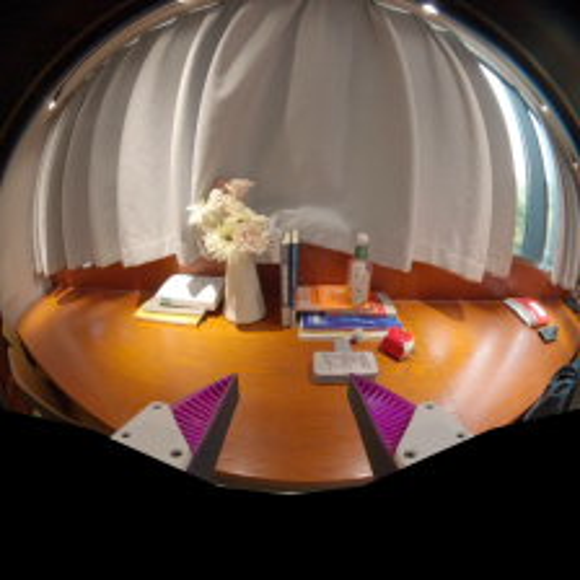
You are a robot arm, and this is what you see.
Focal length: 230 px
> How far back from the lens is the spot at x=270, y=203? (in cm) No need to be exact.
68
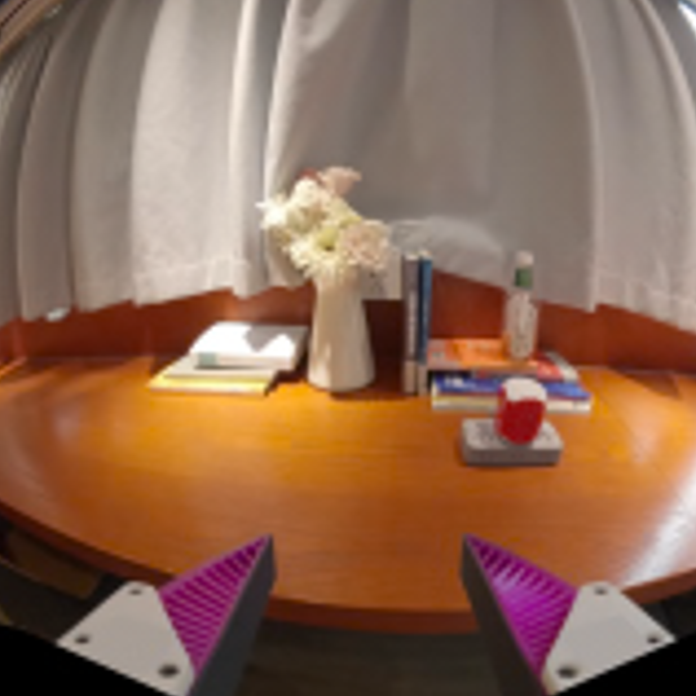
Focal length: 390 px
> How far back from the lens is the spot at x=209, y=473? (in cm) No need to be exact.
48
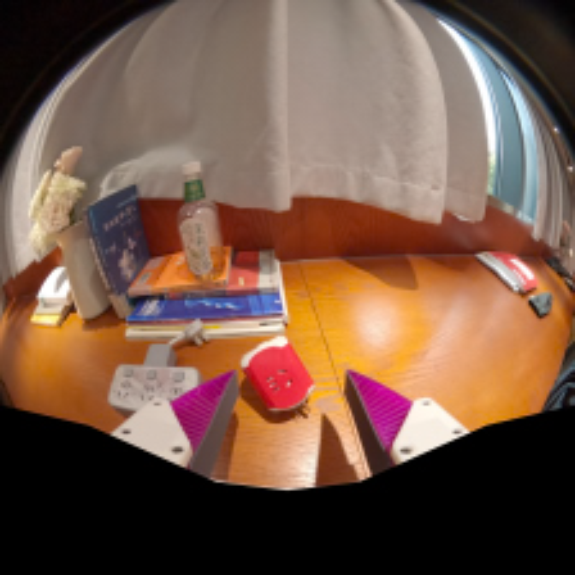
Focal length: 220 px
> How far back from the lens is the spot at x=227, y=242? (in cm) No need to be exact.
49
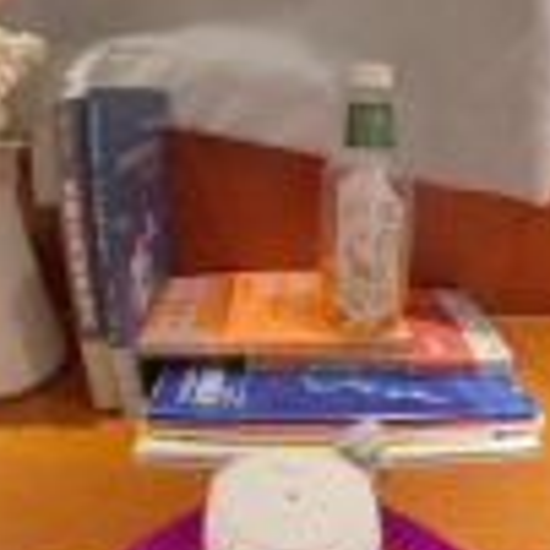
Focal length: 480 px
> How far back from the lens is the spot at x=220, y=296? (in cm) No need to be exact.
43
